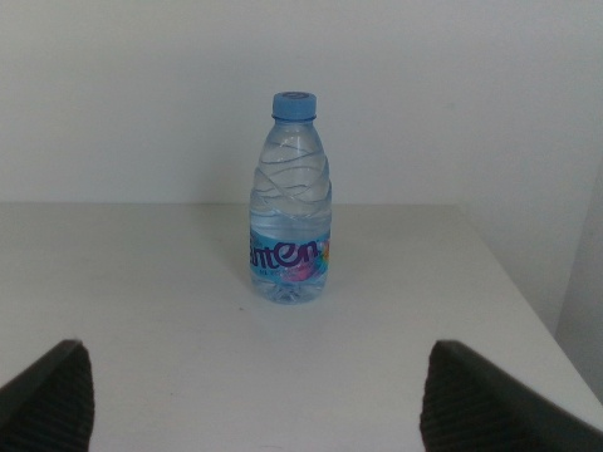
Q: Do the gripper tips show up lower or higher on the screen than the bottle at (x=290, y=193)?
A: The gripper tips are lower in the photo.
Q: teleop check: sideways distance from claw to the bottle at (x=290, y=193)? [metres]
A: The lateral offset of the bottle at (x=290, y=193) from the gripper fingertips is 0.037 m right.
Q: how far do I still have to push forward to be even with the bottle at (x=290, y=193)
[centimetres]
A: Measured along the approach axis, the fingertips are short of the bottle at (x=290, y=193) by 30.8 cm.
